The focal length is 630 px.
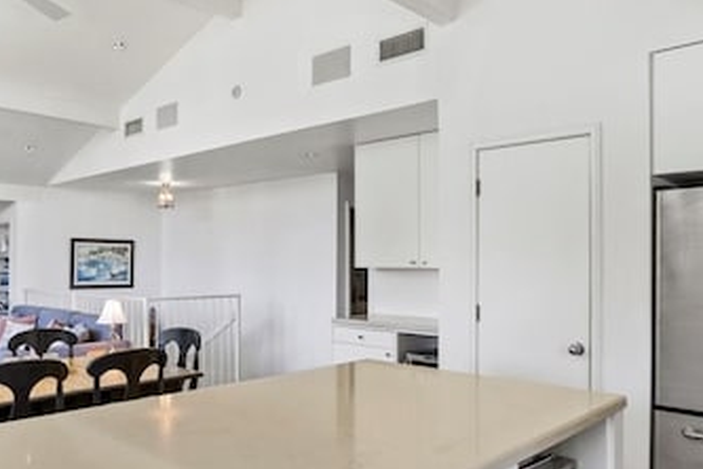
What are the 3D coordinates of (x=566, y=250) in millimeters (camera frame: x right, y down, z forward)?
(1092, 96, 3559)

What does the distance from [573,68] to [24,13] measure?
155 inches

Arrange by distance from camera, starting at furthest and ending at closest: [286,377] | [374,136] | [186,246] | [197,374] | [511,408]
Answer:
[186,246], [374,136], [197,374], [286,377], [511,408]

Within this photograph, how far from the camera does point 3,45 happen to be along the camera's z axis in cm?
508

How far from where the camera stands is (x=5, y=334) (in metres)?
6.19

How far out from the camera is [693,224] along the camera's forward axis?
3.20m

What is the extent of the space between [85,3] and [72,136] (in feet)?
7.71

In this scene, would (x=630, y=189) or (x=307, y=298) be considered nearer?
(x=630, y=189)

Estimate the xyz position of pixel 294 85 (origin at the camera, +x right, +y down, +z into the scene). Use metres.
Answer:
(-0.46, -1.11, 4.87)

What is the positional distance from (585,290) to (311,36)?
8.62 feet

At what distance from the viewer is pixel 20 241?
7.74 meters

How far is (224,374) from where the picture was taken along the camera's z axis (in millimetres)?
7040

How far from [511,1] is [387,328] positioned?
2.42m

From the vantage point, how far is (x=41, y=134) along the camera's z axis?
6.54m

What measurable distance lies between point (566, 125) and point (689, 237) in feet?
2.65

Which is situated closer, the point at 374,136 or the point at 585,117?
the point at 585,117

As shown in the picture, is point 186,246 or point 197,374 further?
point 186,246

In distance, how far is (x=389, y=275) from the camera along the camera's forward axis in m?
5.67

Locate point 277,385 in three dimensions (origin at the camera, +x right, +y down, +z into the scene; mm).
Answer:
(-264, 526, 2159)

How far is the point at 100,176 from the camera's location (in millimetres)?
7098

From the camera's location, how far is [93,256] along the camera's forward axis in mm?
8166

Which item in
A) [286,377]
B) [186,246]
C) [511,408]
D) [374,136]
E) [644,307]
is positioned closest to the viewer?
[511,408]

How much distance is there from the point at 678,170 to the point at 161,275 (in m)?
6.99
